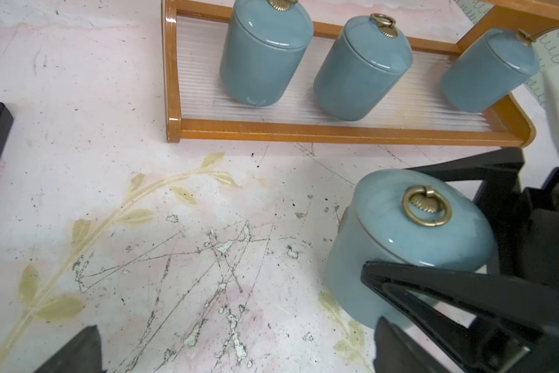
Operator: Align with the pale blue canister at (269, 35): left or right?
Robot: Right.
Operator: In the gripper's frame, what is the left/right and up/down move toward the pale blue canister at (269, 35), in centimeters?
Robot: Right: 2.4 centimeters, up: 8.3 centimeters.
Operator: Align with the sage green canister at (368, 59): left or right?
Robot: Right.
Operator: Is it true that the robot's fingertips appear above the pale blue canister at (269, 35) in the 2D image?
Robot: No.
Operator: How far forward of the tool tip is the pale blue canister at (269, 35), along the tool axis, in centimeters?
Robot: ~19.9 centimeters.
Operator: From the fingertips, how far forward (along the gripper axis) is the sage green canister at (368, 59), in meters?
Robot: ~0.220 meters.
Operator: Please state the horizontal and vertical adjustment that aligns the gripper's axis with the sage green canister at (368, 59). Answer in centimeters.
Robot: Right: 11.9 centimeters, up: 6.4 centimeters.
